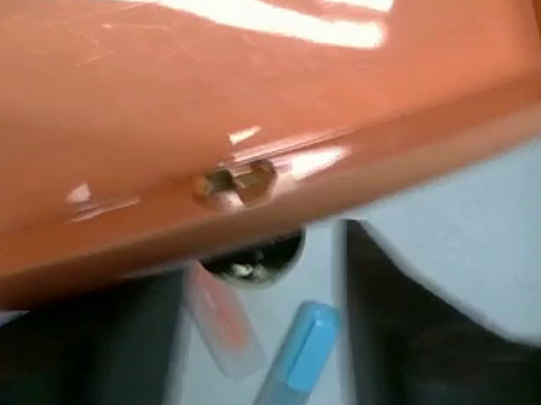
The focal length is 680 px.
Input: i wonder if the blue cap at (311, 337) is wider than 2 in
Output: no
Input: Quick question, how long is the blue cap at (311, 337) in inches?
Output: 1.8 in
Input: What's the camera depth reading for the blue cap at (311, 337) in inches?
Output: 14.0 in
